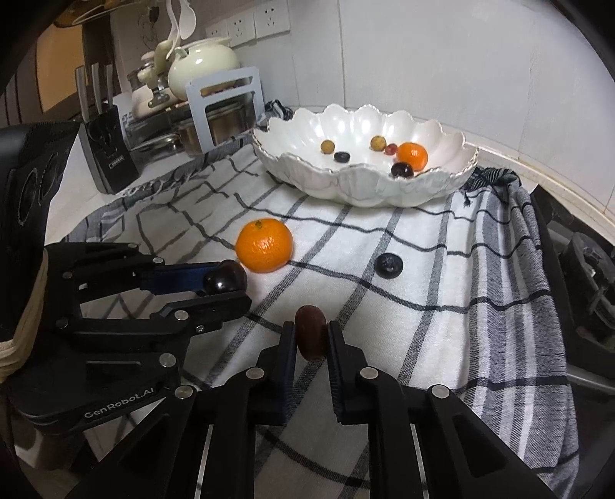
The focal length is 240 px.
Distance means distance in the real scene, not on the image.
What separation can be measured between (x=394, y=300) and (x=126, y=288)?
0.608 ft

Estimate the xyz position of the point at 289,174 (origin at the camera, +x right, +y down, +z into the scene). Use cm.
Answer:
(-2.0, -8.7, 21.8)

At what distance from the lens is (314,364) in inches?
5.55

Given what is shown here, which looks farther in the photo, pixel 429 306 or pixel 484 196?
pixel 484 196

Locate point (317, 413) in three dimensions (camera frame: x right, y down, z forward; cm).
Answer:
(0.4, 8.8, 11.9)

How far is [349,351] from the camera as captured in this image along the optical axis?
0.313 feet

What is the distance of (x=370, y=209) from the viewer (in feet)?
0.81

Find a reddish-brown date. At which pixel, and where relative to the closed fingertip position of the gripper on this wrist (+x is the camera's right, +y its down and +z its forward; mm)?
[310,332], offset (-1, -1, -11)

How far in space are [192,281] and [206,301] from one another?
0.03m

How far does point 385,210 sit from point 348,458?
22.7 cm

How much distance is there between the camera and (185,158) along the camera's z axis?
1.500 feet

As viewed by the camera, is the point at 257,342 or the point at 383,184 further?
the point at 383,184

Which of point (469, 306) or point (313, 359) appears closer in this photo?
point (313, 359)

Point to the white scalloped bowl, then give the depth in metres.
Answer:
[442, 184], 0.179 metres

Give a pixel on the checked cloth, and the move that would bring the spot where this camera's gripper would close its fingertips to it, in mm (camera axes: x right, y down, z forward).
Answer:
(423, 292), offset (86, -14, 39)

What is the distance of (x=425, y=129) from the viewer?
307 millimetres

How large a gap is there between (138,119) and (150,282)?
1.906ft

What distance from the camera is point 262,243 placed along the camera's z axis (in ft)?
0.58

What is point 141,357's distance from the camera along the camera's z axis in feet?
0.23

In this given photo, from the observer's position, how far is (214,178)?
12.89 inches
